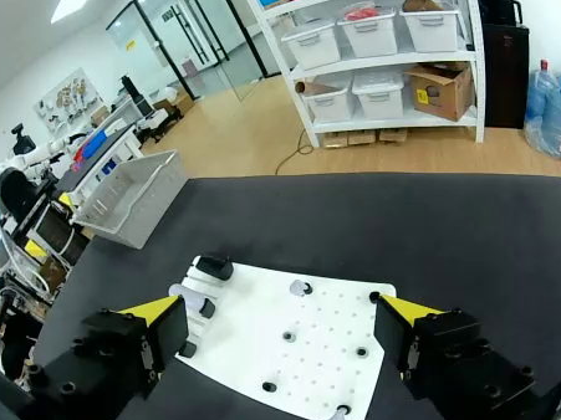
From the lens, the surface at (x=134, y=211) is about 1.6 ft away.
As the crow flies, the surface at (x=141, y=98) to the surface at (x=428, y=108) is 12.7 ft.
The surface at (x=141, y=154) and the surface at (x=440, y=13) sit about 6.9 ft from each other.
